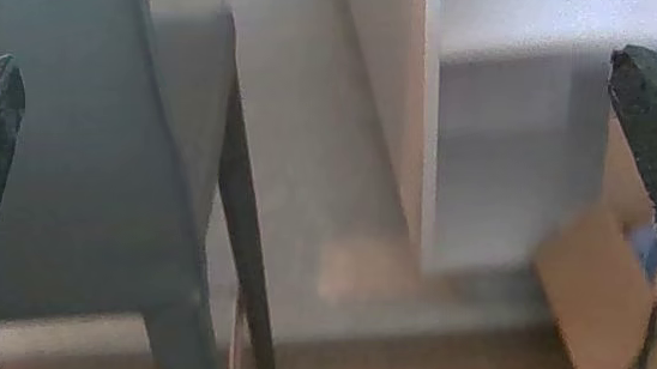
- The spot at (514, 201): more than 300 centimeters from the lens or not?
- no
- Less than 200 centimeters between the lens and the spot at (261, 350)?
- yes
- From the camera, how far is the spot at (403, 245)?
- approximately 127.1 centimeters
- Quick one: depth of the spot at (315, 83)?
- approximately 167.2 centimeters
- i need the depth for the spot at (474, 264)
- approximately 106.0 centimeters
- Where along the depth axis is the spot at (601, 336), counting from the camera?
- approximately 88.6 centimeters
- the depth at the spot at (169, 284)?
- approximately 46.1 centimeters
